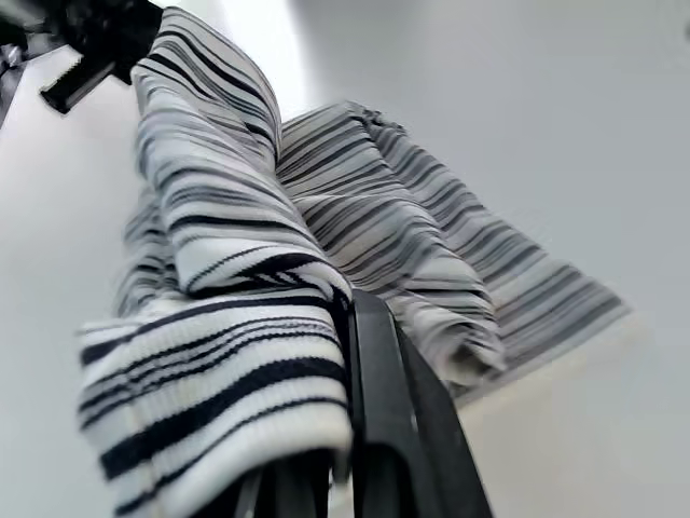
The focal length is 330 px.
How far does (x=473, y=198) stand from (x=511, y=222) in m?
0.023

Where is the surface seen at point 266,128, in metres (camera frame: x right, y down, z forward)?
(-0.035, -0.068, 0.150)

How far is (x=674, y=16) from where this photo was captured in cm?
26.8

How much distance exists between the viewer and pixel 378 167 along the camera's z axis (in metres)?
0.200

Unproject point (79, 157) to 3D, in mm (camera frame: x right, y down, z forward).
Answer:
(-269, -123, 333)

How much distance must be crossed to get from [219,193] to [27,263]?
26.8 centimetres

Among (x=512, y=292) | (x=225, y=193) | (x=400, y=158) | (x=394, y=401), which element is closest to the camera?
(x=394, y=401)

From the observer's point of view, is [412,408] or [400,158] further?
[400,158]

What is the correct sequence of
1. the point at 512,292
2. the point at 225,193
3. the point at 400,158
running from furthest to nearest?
the point at 400,158 → the point at 512,292 → the point at 225,193

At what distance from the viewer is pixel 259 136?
14.5 centimetres

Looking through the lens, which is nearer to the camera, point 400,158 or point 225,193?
point 225,193

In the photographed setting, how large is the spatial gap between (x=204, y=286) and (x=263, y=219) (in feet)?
0.083

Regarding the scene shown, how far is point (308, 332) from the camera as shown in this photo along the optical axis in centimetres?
6.2

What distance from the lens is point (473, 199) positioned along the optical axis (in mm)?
173

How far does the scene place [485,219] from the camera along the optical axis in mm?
163

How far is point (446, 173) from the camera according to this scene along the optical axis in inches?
7.26

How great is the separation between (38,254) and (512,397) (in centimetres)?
33.4

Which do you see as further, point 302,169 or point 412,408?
point 302,169

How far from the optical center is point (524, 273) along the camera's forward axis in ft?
0.475

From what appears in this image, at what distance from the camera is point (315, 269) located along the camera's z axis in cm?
7.5

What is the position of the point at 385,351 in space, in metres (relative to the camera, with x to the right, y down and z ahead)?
(0.008, 0.014, 0.062)

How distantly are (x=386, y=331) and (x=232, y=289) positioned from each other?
3.3 cm
